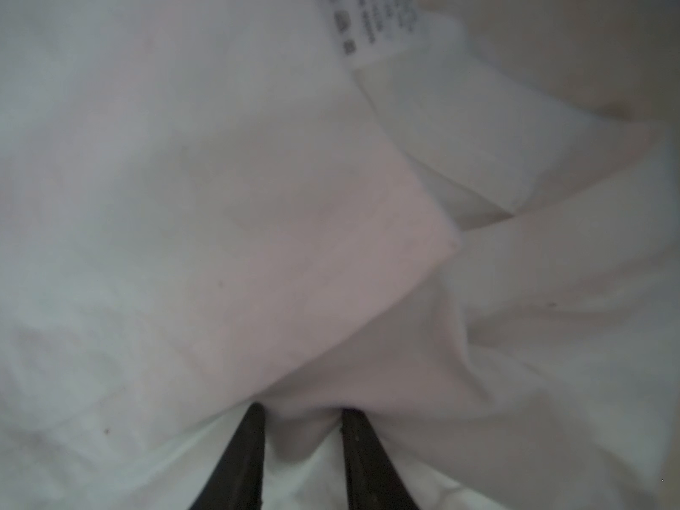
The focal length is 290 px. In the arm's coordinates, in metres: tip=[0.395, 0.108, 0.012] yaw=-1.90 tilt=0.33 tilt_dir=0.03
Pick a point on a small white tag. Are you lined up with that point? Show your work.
Small white tag: pixel (378, 31)
Where the gripper would land: (299, 407)
Gap right in the picture ≈ 0.022 m
Gap up in the picture ≈ 0.107 m
Picture right, in the arm's axes = (cos(yaw), sin(yaw)) = (cos(-1.90), sin(-1.90)) = (-0.323, -0.946)
Picture up, in the arm's axes = (-sin(yaw), cos(yaw)) = (0.946, -0.323)
Move = gap right * picture right + gap up * picture up = 0.022 * (-0.323, -0.946) + 0.107 * (0.946, -0.323) = (0.094, -0.055) m
Goal = tip + move = (0.395, 0.108) + (0.094, -0.055) = (0.489, 0.053) m
Length of the move = sqrt(0.094^2 + (-0.055)^2) = 0.109 m
Lined up (within 0.02 m)? 0.109 >= 0.02, so no
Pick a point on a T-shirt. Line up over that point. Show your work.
T-shirt: pixel (117, 177)
Where the gripper would land: (299, 407)
Gap right in the picture ≈ -0.050 m
Gap up in the picture ≈ 0.072 m
Picture right, in the arm's axes = (cos(yaw), sin(yaw)) = (cos(-1.90), sin(-1.90)) = (-0.323, -0.946)
Picture up, in the arm's axes = (-sin(yaw), cos(yaw)) = (0.946, -0.323)
Move = gap right * picture right + gap up * picture up = -0.050 * (-0.323, -0.946) + 0.072 * (0.946, -0.323) = (0.084, 0.024) m
Goal = tip + move = (0.395, 0.108) + (0.084, 0.024) = (0.479, 0.132) m
Length of the move = sqrt(0.084^2 + 0.024^2) = 0.087 m
Already lined up (within 0.02 m)? 0.087 >= 0.02, so no
